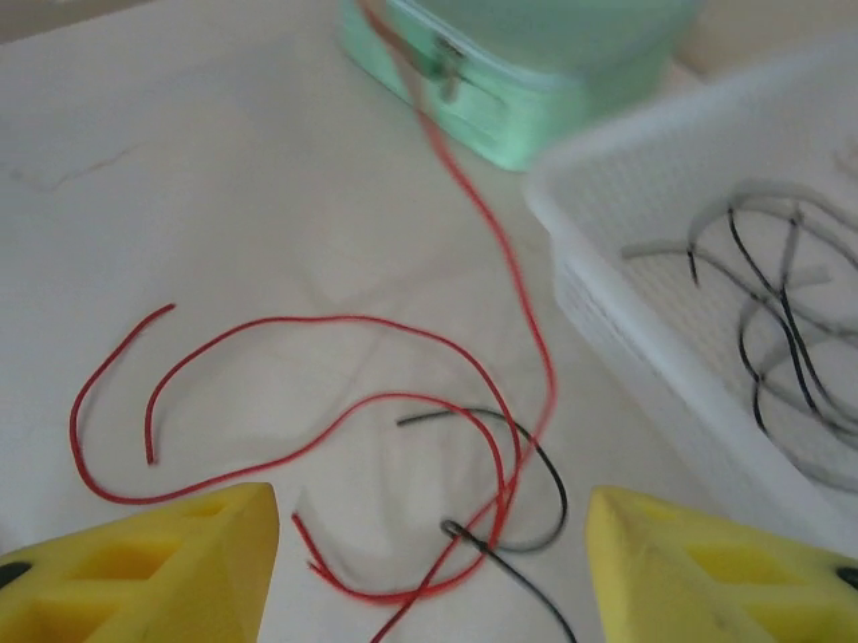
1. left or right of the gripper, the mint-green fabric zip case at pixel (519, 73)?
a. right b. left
a.
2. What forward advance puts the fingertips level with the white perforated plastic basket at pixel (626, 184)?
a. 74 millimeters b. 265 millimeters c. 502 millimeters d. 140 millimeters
b.
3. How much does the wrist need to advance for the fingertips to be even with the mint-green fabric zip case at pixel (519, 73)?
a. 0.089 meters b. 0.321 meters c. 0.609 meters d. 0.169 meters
b.
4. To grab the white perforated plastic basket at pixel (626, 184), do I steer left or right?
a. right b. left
a.
